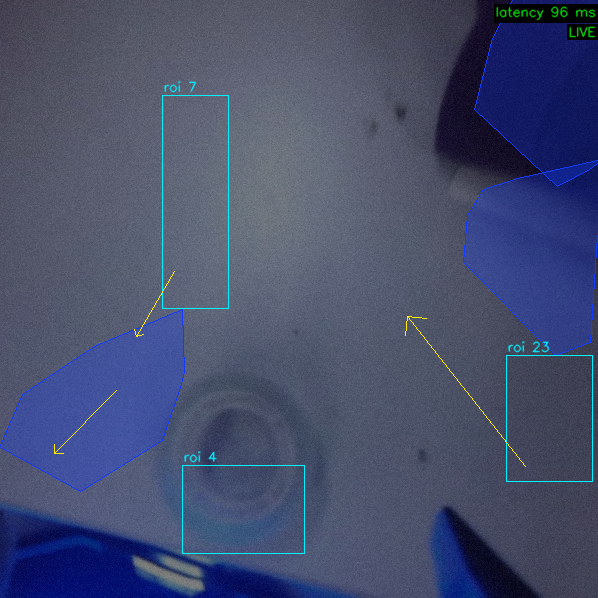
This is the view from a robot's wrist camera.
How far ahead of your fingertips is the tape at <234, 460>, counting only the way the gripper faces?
6.1 cm

